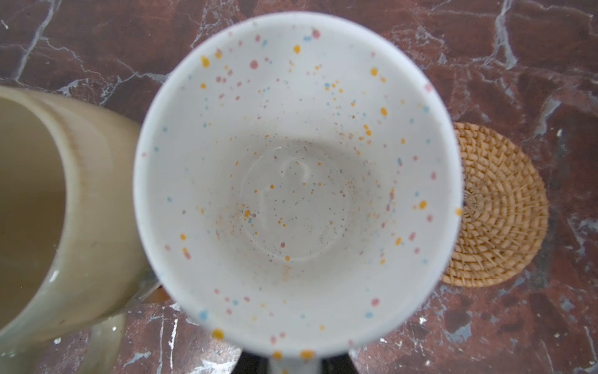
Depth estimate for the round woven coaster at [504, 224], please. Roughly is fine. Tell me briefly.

The depth of the round woven coaster at [504, 224] is 0.14 meters.

